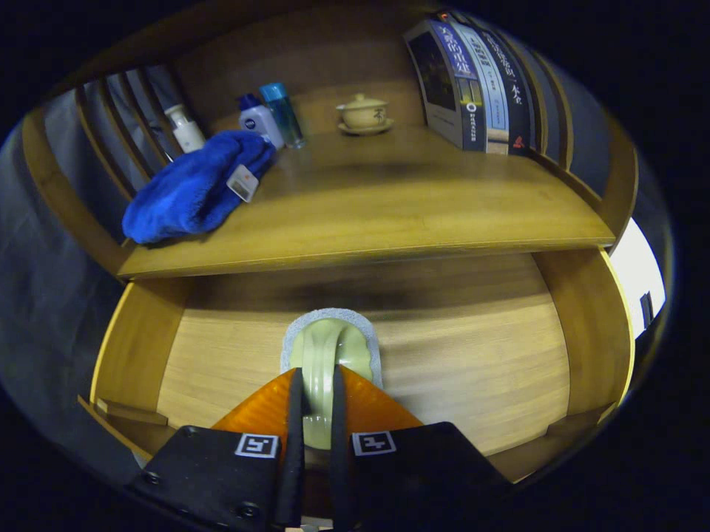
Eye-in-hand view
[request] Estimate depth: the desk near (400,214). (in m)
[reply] 0.180
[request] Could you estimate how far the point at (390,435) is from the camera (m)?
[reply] 0.062
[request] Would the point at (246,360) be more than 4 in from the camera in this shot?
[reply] Yes
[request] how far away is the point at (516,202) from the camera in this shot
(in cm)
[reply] 17.5
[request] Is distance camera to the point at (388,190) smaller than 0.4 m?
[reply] Yes
